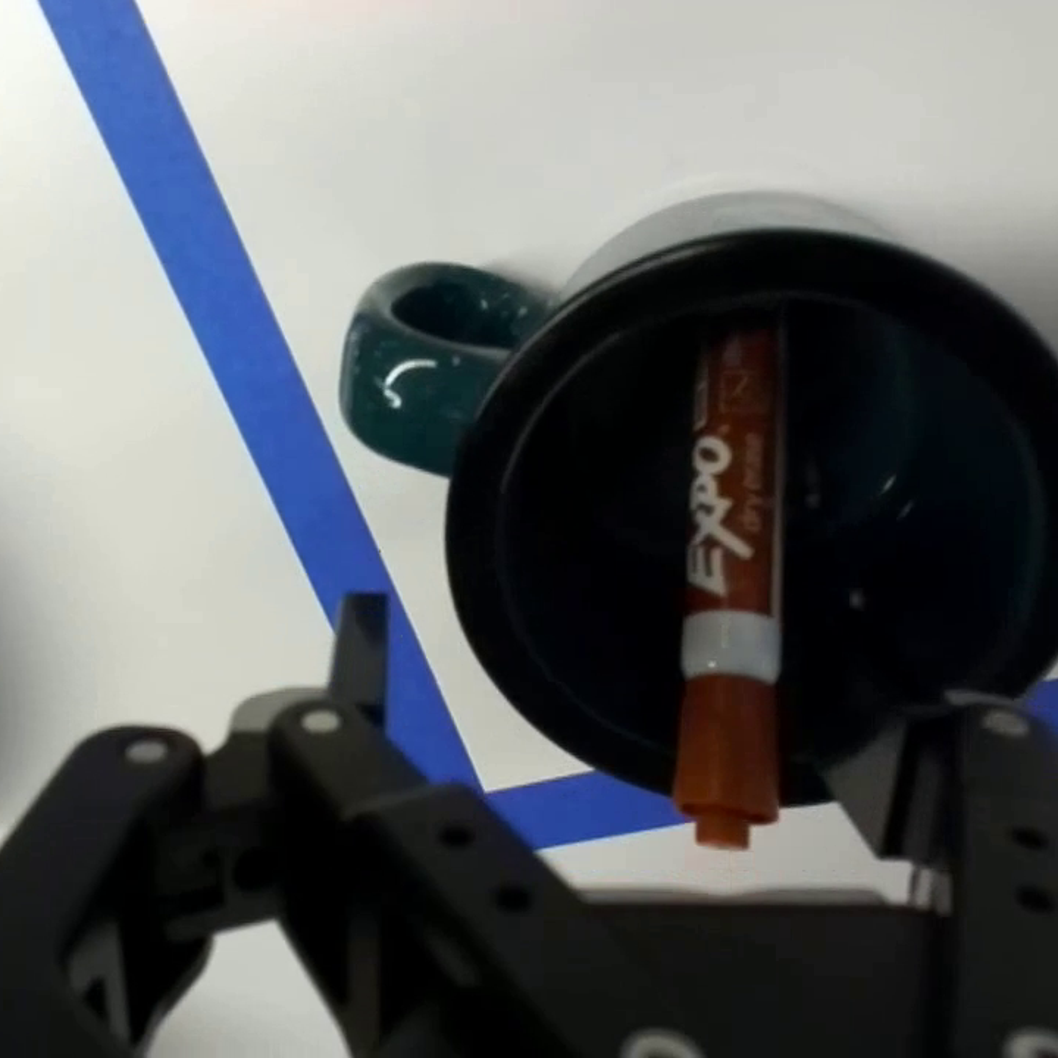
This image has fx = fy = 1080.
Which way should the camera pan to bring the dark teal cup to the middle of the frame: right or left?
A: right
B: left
A
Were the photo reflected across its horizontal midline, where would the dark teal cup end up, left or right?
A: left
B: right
B
